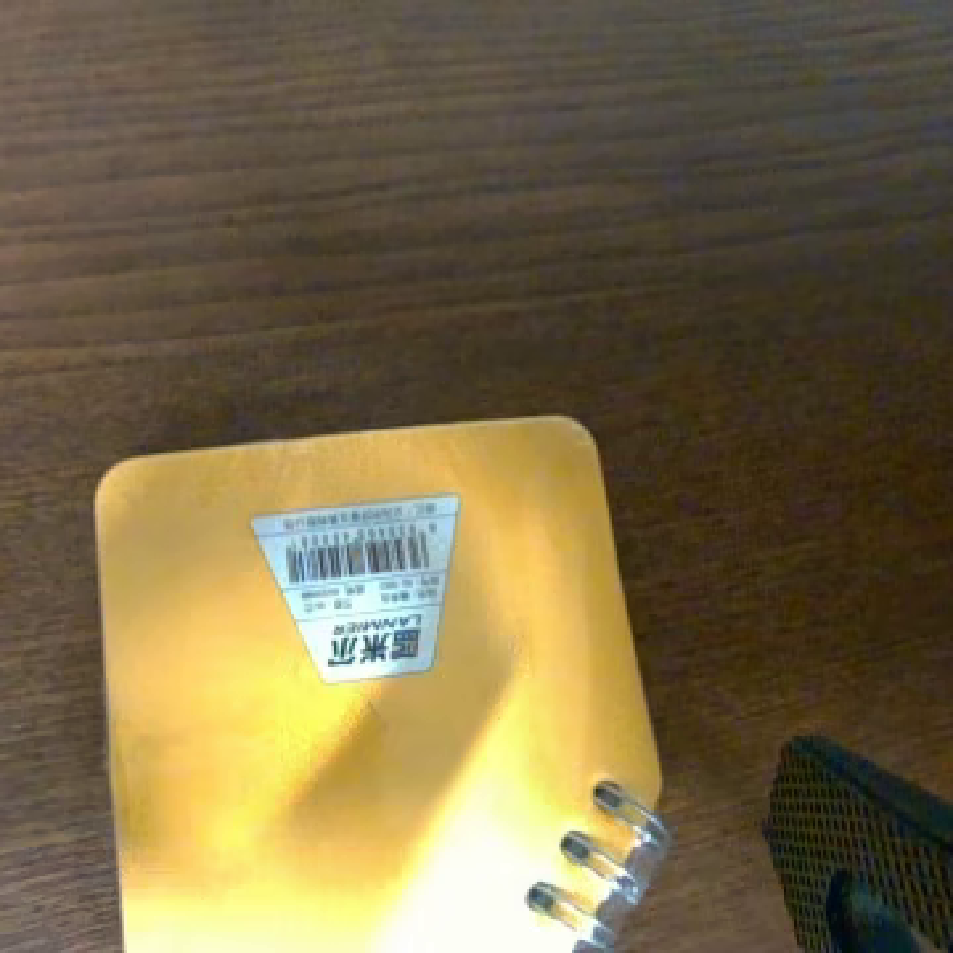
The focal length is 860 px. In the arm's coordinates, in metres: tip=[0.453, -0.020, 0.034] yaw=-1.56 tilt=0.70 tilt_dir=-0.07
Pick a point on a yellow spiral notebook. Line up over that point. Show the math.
Yellow spiral notebook: at (361, 692)
Spot straight below the gripper: (340, 761)
Error right in the picture: about 0.002 m
Error up in the picture: about 0.010 m
Picture right, in the arm's axes = (cos(yaw), sin(yaw)) = (cos(-1.56), sin(-1.56)) = (0.011, -1.000)
Picture up, in the arm's axes = (-sin(yaw), cos(yaw)) = (1.000, 0.011)
Move = error right * picture right + error up * picture up = 0.002 * (0.011, -1.000) + 0.010 * (1.000, 0.011) = (0.010, -0.002) m
Goal = tip + move = (0.453, -0.020) + (0.010, -0.002) = (0.463, -0.022) m
Length of the move = sqrt(0.010^2 + (-0.002)^2) = 0.010 m
Lined up before the move (within 0.02 m)? 0.010 < 0.02, so yes
